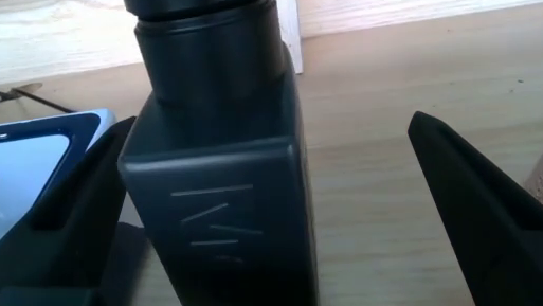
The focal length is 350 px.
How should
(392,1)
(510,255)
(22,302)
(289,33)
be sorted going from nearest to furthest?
(22,302)
(510,255)
(289,33)
(392,1)

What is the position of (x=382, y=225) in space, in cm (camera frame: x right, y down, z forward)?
(5.3, 3.5, 17.1)

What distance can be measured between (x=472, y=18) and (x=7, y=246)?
0.405 m

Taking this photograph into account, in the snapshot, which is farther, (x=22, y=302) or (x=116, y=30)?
(x=116, y=30)

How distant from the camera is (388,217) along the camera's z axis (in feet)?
0.571

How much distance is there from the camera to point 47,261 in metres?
0.065

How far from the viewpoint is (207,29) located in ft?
0.205

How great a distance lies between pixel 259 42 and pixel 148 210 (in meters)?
0.039

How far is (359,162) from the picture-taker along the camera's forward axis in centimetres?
20.8

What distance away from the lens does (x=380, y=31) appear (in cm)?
36.2

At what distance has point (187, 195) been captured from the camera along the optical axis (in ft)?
0.206

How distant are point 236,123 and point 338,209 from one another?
13.2 centimetres

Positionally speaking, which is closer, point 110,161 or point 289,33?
point 110,161

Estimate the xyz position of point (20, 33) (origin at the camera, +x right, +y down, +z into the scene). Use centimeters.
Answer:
(-31.4, -15.0, 40.9)

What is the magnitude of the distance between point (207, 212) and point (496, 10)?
1.322 feet

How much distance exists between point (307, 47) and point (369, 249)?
0.836 ft

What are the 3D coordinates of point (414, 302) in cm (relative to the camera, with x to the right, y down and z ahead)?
(5.6, 5.8, 14.1)

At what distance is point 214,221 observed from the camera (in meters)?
0.067

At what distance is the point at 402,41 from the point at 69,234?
0.332 m

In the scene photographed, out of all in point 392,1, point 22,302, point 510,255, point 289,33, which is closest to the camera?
point 22,302

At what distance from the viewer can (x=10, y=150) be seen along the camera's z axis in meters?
0.148

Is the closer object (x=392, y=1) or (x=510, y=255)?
(x=510, y=255)

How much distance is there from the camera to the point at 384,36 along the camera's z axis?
350mm
